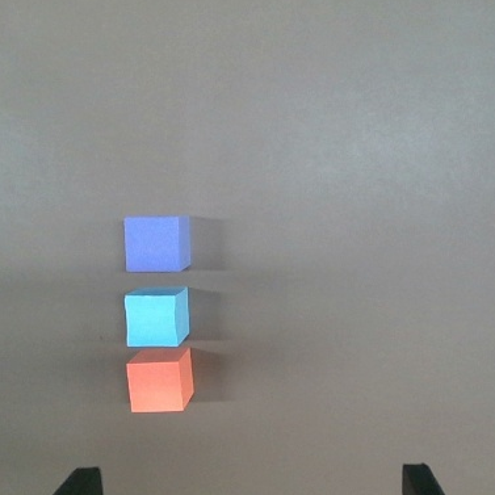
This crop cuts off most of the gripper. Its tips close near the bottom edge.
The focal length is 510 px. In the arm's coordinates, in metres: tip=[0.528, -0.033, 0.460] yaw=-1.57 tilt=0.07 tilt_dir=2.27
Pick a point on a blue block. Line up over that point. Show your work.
Blue block: at (156, 310)
Spot straight below the gripper: (295, 276)
Offset right in the picture: about -0.153 m
Offset up in the picture: about -0.028 m
Picture right, in the arm's axes = (cos(yaw), sin(yaw)) = (cos(-1.57), sin(-1.57)) = (0.001, -1.000)
Picture up, in the arm's axes = (-sin(yaw), cos(yaw)) = (1.000, 0.001)
Move = offset right * picture right + offset up * picture up = -0.153 * (0.001, -1.000) + (-0.028) * (1.000, 0.001) = (-0.028, 0.153) m
New position = tip + move = (0.528, -0.033) + (-0.028, 0.153) = (0.500, 0.120) m
Distance to move = sqrt((-0.028)^2 + 0.153^2) = 0.156 m
Lined up already (within 0.02 m)? 0.156 >= 0.02, so no
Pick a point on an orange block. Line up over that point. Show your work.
Orange block: at (159, 373)
Spot straight below the gripper: (295, 276)
Offset right in the picture: about -0.157 m
Offset up in the picture: about -0.104 m
Picture right, in the arm's axes = (cos(yaw), sin(yaw)) = (cos(-1.57), sin(-1.57)) = (0.001, -1.000)
Picture up, in the arm's axes = (-sin(yaw), cos(yaw)) = (1.000, 0.001)
Move = offset right * picture right + offset up * picture up = -0.157 * (0.001, -1.000) + (-0.104) * (1.000, 0.001) = (-0.104, 0.157) m
New position = tip + move = (0.528, -0.033) + (-0.104, 0.157) = (0.424, 0.124) m
Distance to move = sqrt((-0.104)^2 + 0.157^2) = 0.188 m
Lined up already (within 0.02 m)? 0.188 >= 0.02, so no
